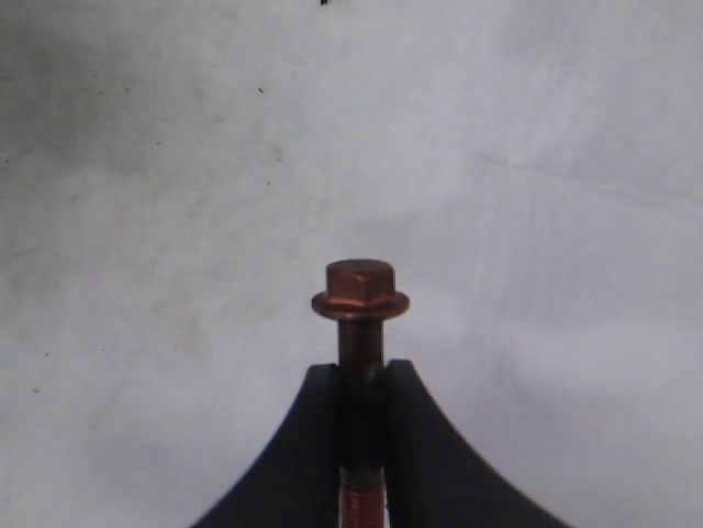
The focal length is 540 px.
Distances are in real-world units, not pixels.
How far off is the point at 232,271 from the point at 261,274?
12 mm

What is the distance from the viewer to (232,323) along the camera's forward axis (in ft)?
0.73

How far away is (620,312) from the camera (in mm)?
221

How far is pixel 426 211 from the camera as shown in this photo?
220 millimetres

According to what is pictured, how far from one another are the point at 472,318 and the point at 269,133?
11.2 cm

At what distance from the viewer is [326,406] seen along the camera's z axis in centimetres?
9.6

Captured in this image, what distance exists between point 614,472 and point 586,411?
0.03 metres

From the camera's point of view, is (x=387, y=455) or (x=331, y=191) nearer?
(x=387, y=455)

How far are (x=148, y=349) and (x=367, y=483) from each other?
0.486 feet

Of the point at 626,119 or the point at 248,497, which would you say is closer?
the point at 248,497

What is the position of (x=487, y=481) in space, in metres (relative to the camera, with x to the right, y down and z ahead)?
(0.018, 0.033, 0.074)

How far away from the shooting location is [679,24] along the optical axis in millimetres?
215

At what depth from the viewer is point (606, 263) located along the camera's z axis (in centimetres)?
22.0

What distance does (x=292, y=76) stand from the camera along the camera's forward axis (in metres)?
0.22

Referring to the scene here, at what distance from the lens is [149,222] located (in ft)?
0.73

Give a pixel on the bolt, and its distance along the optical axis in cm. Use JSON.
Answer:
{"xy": [361, 295], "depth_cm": 10.1}

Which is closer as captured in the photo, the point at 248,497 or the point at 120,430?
the point at 248,497

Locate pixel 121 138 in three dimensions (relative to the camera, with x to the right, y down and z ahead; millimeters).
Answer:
(-95, -41, 220)
